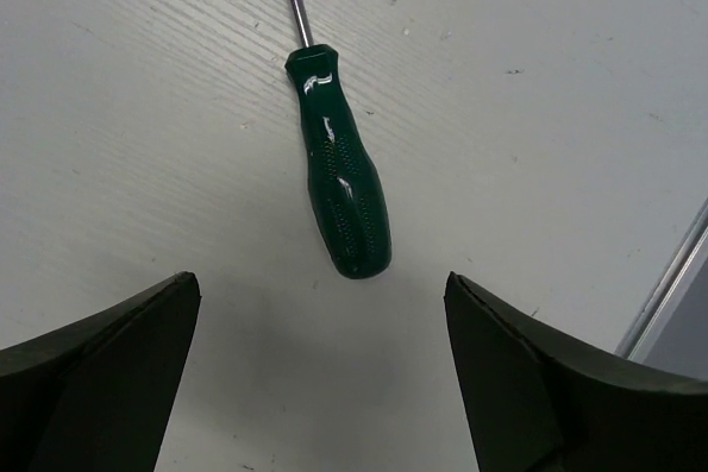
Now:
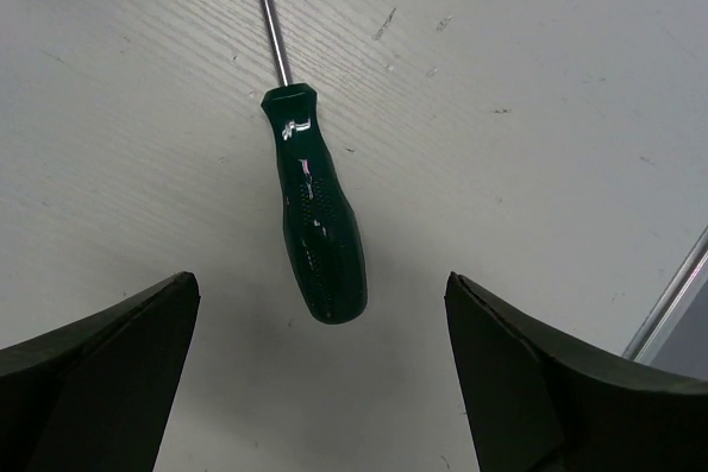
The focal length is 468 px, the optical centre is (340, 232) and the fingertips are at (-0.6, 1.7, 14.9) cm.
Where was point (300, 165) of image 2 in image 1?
[323, 122]
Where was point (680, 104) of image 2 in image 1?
[686, 61]
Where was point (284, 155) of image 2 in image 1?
[307, 109]
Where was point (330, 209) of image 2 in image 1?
[353, 165]
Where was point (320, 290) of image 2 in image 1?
[347, 244]
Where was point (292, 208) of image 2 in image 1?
[317, 164]
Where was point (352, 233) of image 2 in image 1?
[375, 188]
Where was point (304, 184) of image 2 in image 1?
[328, 141]
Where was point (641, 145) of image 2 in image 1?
[650, 103]
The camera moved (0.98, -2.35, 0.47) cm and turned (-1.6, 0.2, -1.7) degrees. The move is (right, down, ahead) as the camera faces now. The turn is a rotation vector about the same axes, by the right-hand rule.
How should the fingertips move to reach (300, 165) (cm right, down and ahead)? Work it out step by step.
Same point in image 1: (323, 122)
Lens distortion: small
Without the rotation = (323, 122) rotated by (1.6, -0.2, 1.7) degrees = (325, 108)
Shift in y = 108 - 165 = -57 px
Pixels from centre = 108 - 232 = -124 px
Depth = (focal length · move down - pixels from centre · move ahead) / shift = (468 · (-2.35) - (-124) · 0.47) / (-57) = (-1099.8 - (-58.28)) / (-57) = -1041.52 / (-57) = 18.3 cm
Right of the camera = (x - centre x) · depth / focal length = (300 - 340) · 18.3 / 468 = -1.6 cm
Down from the camera = (y - centre y) · depth / focal length = (165 - 232) · 18.3 / 468 = -2.6 cm
From the fingertips = (right, down, depth) - fingertips = (-1.6, -2.6, 18.3) - (-0.6, 1.7, 14.9) = (-1.0, -4.3, 3.4) cm
Is that point where the fingertips would close? no
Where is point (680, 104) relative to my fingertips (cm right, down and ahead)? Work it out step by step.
Same point in image 1: (686, 61)
Lens distortion: small
Without the rotation = (686, 61) rotated by (1.6, -0.2, 1.7) degrees = (692, 57)
Shift in y = 57 - 104 = -47 px
Pixels from centre = 57 - 232 = -175 px
Depth = (focal length · move down - pixels from centre · move ahead) / shift = (468 · (-2.35) - (-175) · 0.47) / (-47) = (-1099.8 - (-82.25)) / (-47) = -1017.55 / (-47) = 21.6 cm
Right of the camera ≈ 15.9 cm
Down from the camera ≈ -6.1 cm
From the fingertips = (right, down, depth) - fingertips = (15.9, -6.1, 21.6) - (-0.6, 1.7, 14.9) = (16.5, -7.8, 6.7) cm
Is that point where the fingertips would close? no
